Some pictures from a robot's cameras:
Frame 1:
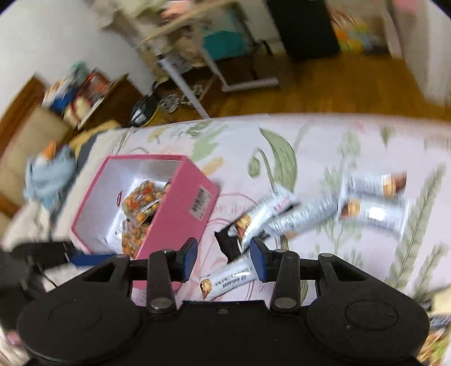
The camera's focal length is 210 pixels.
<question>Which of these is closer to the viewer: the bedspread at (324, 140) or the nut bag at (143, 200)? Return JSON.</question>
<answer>{"estimate": "bedspread"}</answer>
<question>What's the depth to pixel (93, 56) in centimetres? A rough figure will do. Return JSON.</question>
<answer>{"estimate_cm": 116}</answer>
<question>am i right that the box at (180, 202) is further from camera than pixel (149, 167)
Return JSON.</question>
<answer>{"estimate": false}</answer>
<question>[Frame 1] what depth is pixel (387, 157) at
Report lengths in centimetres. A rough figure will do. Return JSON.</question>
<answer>{"estimate_cm": 24}</answer>
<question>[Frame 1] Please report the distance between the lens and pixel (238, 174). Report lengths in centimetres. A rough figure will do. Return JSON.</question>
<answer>{"estimate_cm": 37}</answer>
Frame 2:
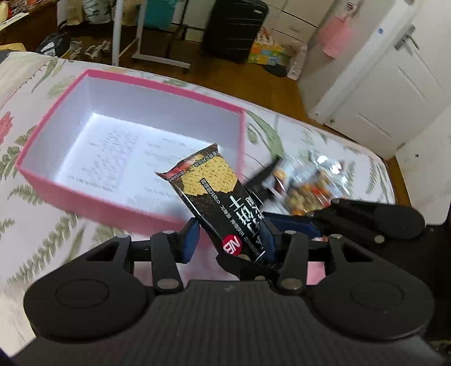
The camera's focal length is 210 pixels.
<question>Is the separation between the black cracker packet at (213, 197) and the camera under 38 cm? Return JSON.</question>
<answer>{"estimate": true}</answer>
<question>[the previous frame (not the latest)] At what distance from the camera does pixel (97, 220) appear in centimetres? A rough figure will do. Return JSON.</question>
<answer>{"estimate_cm": 46}</answer>
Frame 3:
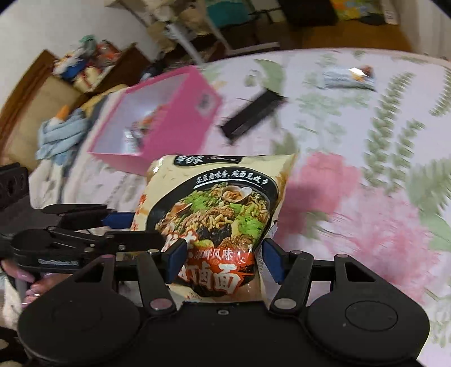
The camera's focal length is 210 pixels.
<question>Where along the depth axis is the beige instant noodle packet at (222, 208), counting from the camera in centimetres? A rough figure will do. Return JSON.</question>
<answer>{"estimate_cm": 15}</answer>
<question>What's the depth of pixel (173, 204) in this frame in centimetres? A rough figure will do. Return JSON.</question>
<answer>{"estimate_cm": 18}</answer>
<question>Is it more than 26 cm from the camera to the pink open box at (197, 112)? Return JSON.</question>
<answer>{"estimate": true}</answer>
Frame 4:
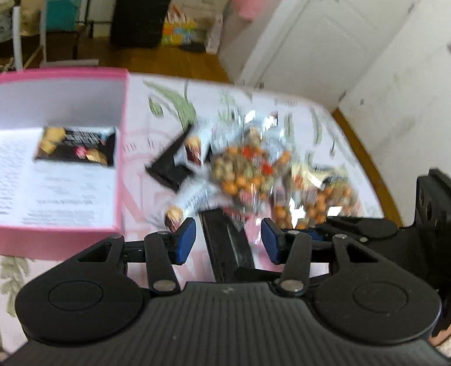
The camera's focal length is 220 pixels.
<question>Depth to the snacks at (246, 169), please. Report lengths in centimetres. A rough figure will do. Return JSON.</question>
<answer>{"estimate_cm": 32}</answer>
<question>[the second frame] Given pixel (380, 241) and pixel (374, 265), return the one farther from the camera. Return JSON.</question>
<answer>{"estimate": "pixel (380, 241)"}</answer>
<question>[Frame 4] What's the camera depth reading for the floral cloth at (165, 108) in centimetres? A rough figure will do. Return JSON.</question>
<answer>{"estimate_cm": 36}</answer>
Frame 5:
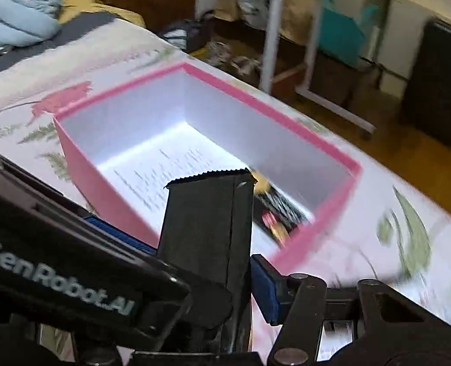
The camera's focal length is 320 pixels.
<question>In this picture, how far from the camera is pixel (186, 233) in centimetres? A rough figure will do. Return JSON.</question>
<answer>{"estimate_cm": 15}</answer>
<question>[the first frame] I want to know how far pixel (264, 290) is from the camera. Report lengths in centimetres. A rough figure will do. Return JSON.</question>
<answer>{"estimate_cm": 26}</answer>
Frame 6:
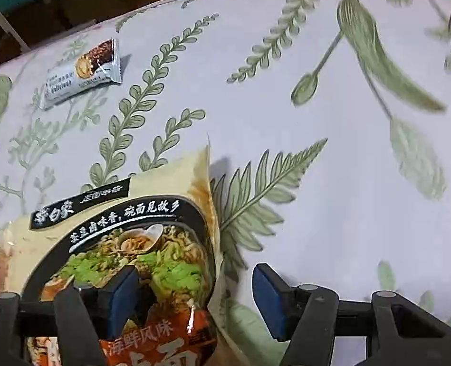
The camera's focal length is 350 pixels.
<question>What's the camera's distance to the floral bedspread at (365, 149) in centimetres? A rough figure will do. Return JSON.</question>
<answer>{"estimate_cm": 20}</answer>
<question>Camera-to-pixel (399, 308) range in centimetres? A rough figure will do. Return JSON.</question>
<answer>{"estimate_cm": 8}</answer>
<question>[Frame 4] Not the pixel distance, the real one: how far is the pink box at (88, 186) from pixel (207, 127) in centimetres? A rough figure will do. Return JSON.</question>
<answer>{"estimate_cm": 19}</answer>
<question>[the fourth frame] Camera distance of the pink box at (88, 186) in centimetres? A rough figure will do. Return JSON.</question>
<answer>{"estimate_cm": 24}</answer>
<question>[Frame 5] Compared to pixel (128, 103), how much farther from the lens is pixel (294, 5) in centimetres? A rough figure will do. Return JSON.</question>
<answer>{"estimate_cm": 93}</answer>
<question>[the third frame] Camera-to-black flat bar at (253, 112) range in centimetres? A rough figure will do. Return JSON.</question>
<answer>{"estimate_cm": 34}</answer>
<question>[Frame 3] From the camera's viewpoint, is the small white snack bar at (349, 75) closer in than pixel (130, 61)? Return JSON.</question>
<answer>{"estimate": true}</answer>
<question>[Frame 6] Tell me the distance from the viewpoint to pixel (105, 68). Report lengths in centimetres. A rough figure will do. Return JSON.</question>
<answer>{"estimate_cm": 29}</answer>
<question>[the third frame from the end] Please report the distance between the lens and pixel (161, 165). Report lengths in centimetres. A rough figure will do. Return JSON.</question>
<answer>{"estimate_cm": 29}</answer>
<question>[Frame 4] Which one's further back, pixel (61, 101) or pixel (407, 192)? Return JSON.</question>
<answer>{"estimate": "pixel (407, 192)"}</answer>
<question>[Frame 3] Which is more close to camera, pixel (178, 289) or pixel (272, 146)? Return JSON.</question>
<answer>{"estimate": "pixel (178, 289)"}</answer>
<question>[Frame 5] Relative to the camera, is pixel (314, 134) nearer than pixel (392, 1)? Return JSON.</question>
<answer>{"estimate": true}</answer>
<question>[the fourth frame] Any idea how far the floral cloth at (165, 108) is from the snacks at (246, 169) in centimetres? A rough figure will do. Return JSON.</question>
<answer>{"estimate_cm": 18}</answer>
